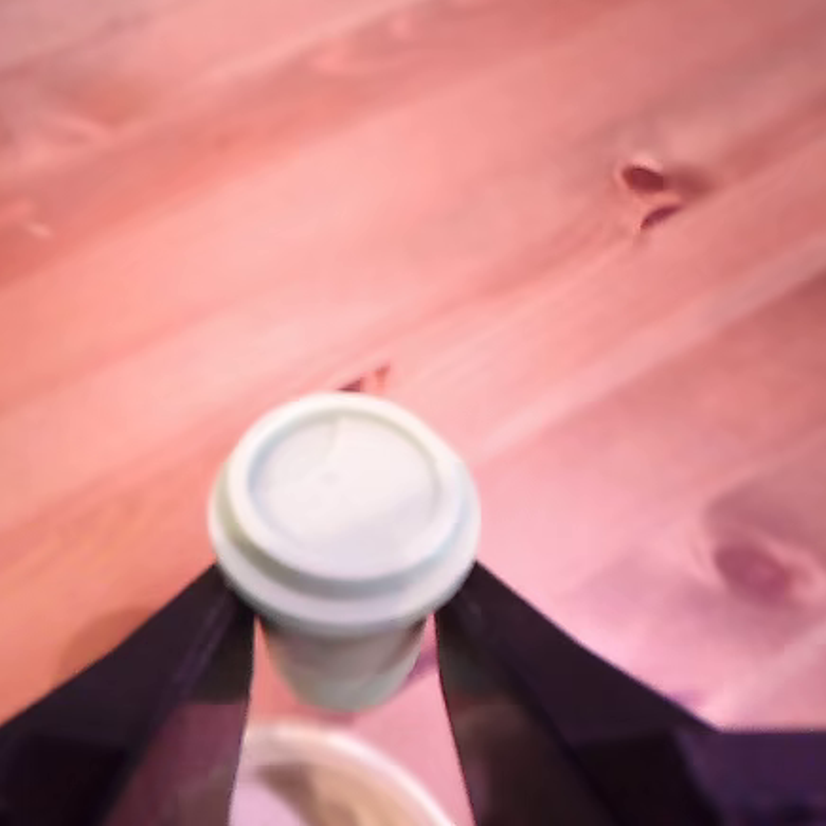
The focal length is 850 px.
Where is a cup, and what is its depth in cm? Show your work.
Location: (343, 514)
Endpoints: (220, 476), (440, 605)
Size in the image = √((440 − 220)² + (605 − 476)²) = 255 px
Real size ≈ 3.0 cm
Distance = focal length × real size / size in the image = 850 × 3.0 / 255 = 10.0 cm
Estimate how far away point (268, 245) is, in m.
0.317
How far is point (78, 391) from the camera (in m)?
0.291
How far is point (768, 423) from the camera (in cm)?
28.6
